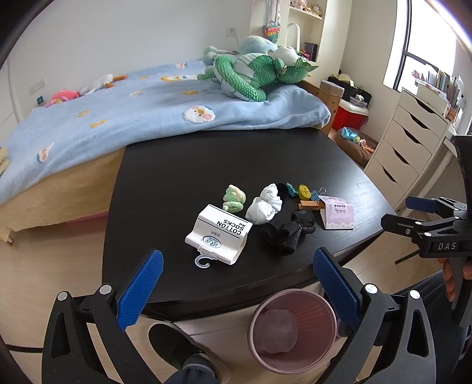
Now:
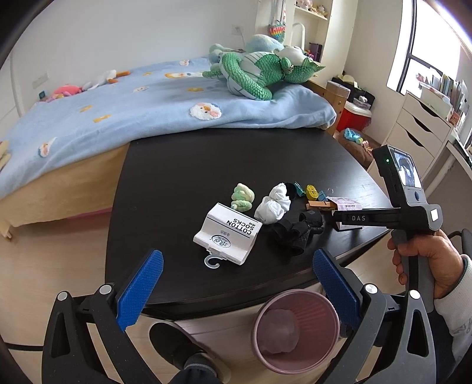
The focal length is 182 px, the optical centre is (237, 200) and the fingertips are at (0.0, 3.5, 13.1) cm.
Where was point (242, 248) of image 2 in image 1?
[232, 248]
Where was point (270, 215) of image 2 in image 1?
[260, 215]
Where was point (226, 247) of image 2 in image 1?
[216, 247]
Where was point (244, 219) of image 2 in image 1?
[234, 220]
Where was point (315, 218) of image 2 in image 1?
[306, 218]
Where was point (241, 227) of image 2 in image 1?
[231, 228]
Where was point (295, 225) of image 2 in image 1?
[285, 225]
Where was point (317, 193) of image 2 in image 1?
[310, 193]
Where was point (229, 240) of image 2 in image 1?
[219, 240]
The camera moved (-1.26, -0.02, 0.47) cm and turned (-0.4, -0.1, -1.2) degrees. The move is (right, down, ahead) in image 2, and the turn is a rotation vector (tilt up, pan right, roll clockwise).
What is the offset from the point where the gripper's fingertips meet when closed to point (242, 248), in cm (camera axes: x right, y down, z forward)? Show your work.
Match in image 1: (232, 248)
Lens distortion: small
With the camera's turn undone = (232, 248) rotated by (0.4, 0.1, 1.2) degrees = (231, 247)
Shift in x = 231 − 242 = -11 px
Pixels from centre = 231 − 237 = -6 px
Depth = (focal length × move right − pixels from centre × move ahead) ÷ shift = (182 × (-1.26) − (-6) × 0.47) ÷ (-11) = (-229.32 − (-2.82)) ÷ (-11) = -226.5 ÷ (-11) = 20.6 cm
Right of the camera = (x − centre x) × depth ÷ focal length = (242 − 237) × 20.6 ÷ 182 = 0.6 cm
Down from the camera = (y − centre y) × depth ÷ focal length = (248 − 200) × 20.6 ÷ 182 = 5.4 cm
From the fingertips = (right, down, depth) − fingertips = (0.6, 5.4, 20.6) − (0.0, 3.5, 13.1) = (0.6, 1.9, 7.5) cm
Would closing now pinch that exact spot? no
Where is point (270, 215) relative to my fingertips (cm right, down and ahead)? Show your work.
Match in image 1: (260, 215)
Lens distortion: small
With the camera's turn undone = (260, 215) rotated by (0.4, 0.1, 1.2) degrees = (260, 214)
Shift in x = 260 − 270 = -10 px
Pixels from centre = 260 − 237 = 23 px
Depth = (focal length × move right − pixels from centre × move ahead) ÷ shift = (182 × (-1.26) − 23 × 0.47) ÷ (-10) = (-229.32 − 10.81) ÷ (-10) = -240.13 ÷ (-10) = 24.0 cm
Right of the camera = (x − centre x) × depth ÷ focal length = (270 − 237) × 24.0 ÷ 182 = 4.4 cm
Down from the camera = (y − centre y) × depth ÷ focal length = (215 − 200) × 24.0 ÷ 182 = 2.0 cm
From the fingertips = (right, down, depth) − fingertips = (4.4, 2.0, 24.0) − (0.0, 3.5, 13.1) = (4.4, -1.5, 10.9) cm
Would closing now pinch that exact spot? no
